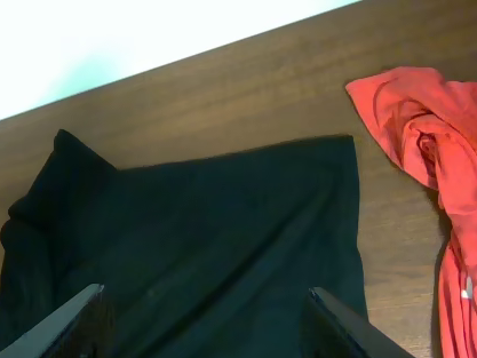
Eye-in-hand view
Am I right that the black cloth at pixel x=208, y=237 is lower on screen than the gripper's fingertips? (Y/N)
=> N.
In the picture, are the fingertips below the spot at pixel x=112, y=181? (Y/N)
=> Y.
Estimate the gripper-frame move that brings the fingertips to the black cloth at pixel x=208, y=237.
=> 0.4 cm right; 23.4 cm down; 36.5 cm forward.
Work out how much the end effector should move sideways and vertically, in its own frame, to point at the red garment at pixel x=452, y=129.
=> 28.6 cm right; 6.5 cm down.
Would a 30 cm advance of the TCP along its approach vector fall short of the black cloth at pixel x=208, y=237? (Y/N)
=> Y.
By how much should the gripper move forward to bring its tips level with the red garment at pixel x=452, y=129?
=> 33.8 cm.
